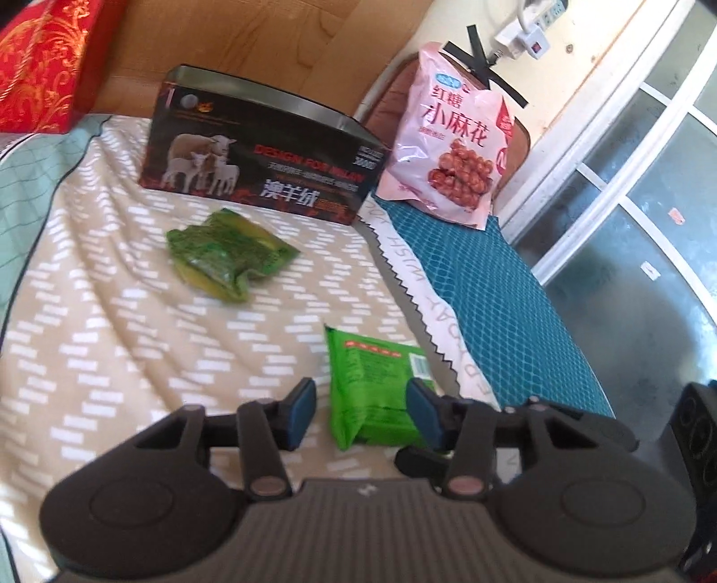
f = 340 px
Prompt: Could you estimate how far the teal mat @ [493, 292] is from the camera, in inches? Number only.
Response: 15.1

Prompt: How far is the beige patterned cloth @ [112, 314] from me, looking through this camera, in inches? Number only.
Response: 5.1

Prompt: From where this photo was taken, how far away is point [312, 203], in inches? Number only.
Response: 11.3

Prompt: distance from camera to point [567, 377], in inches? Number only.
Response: 14.1

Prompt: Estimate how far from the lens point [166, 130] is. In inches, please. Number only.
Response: 7.1

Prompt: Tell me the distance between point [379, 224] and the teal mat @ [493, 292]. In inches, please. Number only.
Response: 6.3

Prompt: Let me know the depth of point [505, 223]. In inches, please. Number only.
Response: 28.5

